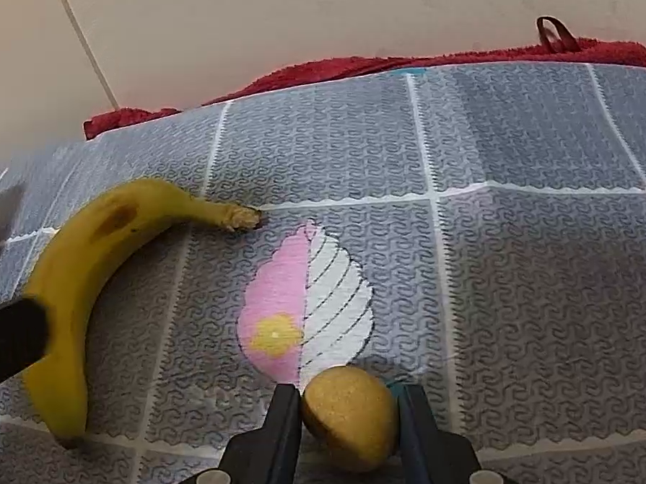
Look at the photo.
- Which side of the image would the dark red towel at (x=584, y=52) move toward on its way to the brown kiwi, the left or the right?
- Left.
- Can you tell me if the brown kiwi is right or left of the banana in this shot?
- Right.
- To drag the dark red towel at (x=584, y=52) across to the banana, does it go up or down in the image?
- Down.
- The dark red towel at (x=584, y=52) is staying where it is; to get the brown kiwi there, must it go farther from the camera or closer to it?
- Farther.
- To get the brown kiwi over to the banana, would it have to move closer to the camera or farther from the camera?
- Farther.
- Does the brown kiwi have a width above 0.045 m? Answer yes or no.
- No.
